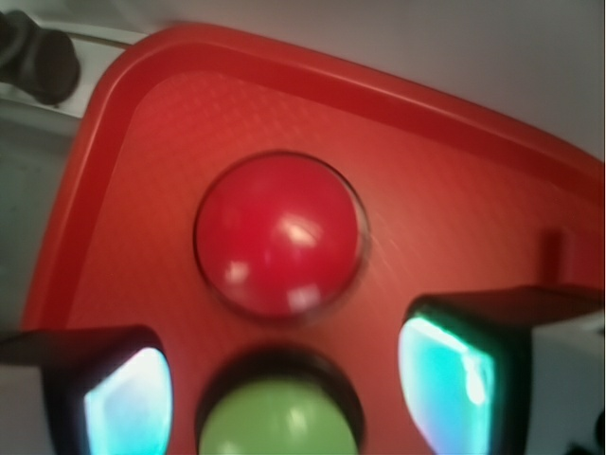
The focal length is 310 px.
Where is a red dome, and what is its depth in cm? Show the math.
Pixel: (280, 235)
Opposite edges: (195, 246), (361, 226)
Span in pixels = √((361 - 195)² + (246 - 226)²) = 167 px
True span ≈ 7.7 cm
Depth = focal length · true span / span in pixels = 310 · 7.7 / 167 = 14.3 cm
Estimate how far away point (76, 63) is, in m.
0.179
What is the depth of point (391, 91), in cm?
15.9
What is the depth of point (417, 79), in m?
0.158
